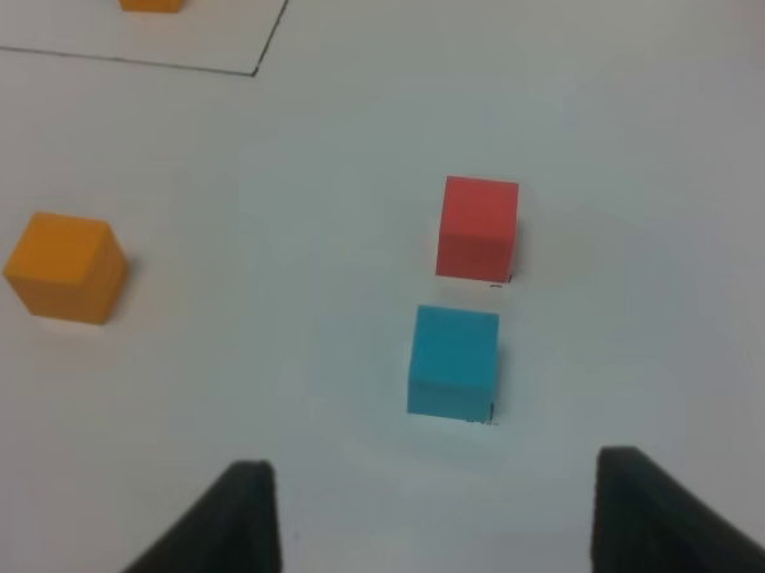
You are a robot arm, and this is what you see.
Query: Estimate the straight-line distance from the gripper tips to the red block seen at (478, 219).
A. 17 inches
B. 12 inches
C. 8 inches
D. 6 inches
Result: B. 12 inches
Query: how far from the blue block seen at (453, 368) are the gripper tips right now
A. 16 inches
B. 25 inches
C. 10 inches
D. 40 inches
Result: C. 10 inches
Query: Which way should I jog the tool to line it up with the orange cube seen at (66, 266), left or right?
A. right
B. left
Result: B. left
